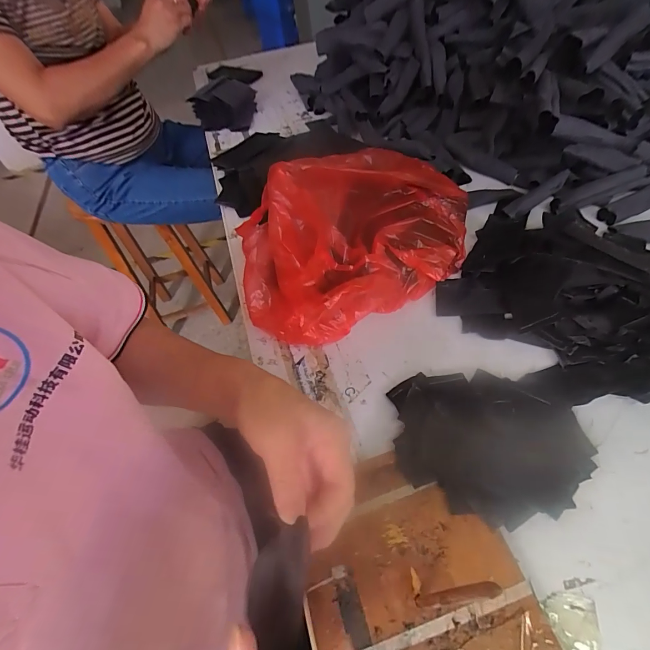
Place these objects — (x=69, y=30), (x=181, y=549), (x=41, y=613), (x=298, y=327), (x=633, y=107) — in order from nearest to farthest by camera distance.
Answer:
(x=41, y=613) < (x=181, y=549) < (x=298, y=327) < (x=633, y=107) < (x=69, y=30)

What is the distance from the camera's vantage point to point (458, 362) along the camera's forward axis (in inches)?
16.48

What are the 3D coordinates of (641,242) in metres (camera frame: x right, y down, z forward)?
(0.458, -0.119, 0.477)

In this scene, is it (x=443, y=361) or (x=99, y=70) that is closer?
(x=443, y=361)

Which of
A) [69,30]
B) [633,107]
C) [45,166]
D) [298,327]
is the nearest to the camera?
[298,327]

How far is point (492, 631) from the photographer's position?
26.3cm

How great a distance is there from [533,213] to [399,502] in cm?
50.2

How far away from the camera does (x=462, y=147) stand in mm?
687

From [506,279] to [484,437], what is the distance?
217mm

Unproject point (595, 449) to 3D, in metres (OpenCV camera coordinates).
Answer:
(0.272, 0.124, 0.333)

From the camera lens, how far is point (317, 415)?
233 millimetres

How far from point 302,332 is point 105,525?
24.9 cm

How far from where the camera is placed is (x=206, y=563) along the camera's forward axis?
0.279 meters

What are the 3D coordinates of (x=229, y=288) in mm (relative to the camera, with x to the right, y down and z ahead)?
(-446, -174, 1703)

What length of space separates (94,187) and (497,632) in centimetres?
113.1

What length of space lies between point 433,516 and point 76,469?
0.921 ft

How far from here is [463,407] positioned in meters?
0.367

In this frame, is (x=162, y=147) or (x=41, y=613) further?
(x=162, y=147)

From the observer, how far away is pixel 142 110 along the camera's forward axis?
0.932 metres

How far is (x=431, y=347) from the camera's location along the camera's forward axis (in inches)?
17.16

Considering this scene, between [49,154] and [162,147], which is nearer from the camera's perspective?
[49,154]

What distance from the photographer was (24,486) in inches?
7.37

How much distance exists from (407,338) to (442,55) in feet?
2.070
